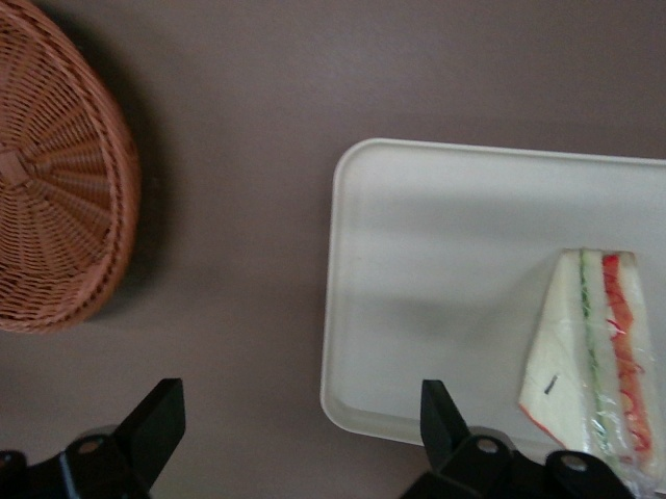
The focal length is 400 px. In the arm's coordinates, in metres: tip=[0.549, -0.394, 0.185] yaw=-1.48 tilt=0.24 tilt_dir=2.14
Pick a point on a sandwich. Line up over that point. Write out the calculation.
Sandwich: at (595, 355)
Going straight down, the gripper lands at: (365, 259)
Gap right in the picture ~ 0.163 m
Gap up in the picture ~ -0.046 m
Picture right, in the arm's axes = (cos(yaw), sin(yaw)) = (cos(-1.48), sin(-1.48)) = (0.091, -0.996)
Picture up, in the arm's axes = (-sin(yaw), cos(yaw)) = (0.996, 0.091)
Move = gap right * picture right + gap up * picture up = 0.163 * (0.091, -0.996) + (-0.046) * (0.996, 0.091) = (-0.031, -0.167) m
Target = tip + move = (0.549, -0.394) + (-0.031, -0.167) = (0.518, -0.561) m
Length of the move = sqrt((-0.031)**2 + (-0.167)**2) = 0.170 m
Already lined up (within 0.02 m)? 0.170 >= 0.02, so no
